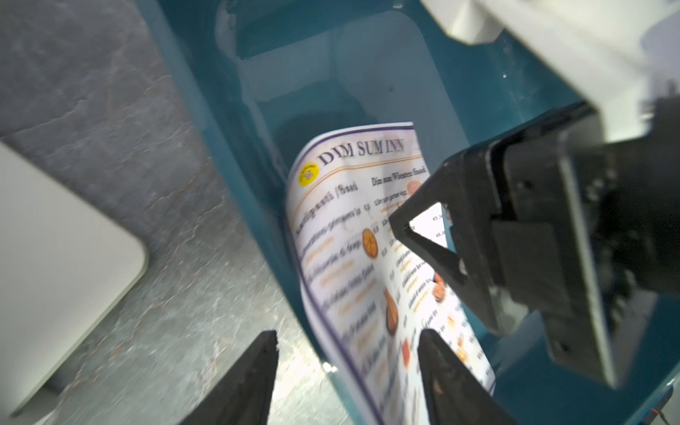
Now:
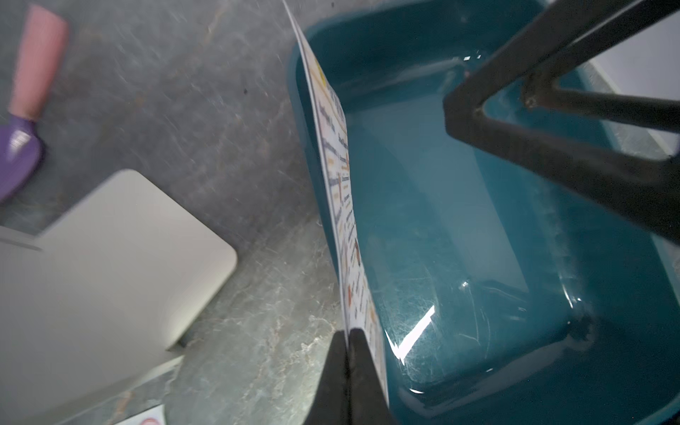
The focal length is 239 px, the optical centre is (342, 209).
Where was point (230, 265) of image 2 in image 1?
[135, 266]
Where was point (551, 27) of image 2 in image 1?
moved
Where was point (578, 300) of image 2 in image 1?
hidden
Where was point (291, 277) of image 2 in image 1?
[236, 284]
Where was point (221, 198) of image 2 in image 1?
[118, 161]
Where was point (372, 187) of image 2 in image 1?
hidden
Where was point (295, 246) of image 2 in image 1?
[242, 239]
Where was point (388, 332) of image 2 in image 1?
hidden
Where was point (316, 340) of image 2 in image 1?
hidden
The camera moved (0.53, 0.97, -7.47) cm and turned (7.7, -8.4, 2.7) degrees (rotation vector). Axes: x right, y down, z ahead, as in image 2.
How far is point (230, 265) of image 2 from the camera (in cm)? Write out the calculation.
Same point in image 1: (135, 266)
Lens distortion: small
Without the rotation = (135, 266) rotated by (-7.7, 8.4, -2.7) degrees = (186, 302)
Disparity in x = 186 − 230 = -44 px
Pixels from centre = 186 − 342 = -156 px
Depth = (focal length × move right − pixels from centre × move ahead) ÷ disparity = (239 × 0.53 − (-156) × (-7.47)) ÷ (-44) = (126.67 − 1165.32) ÷ (-44) = -1038.65 ÷ (-44) = 23.6 cm
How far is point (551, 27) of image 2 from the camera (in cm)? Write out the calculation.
Same point in image 1: it moved, so can't triangulate
Depth by eye ≈ 6.1 cm
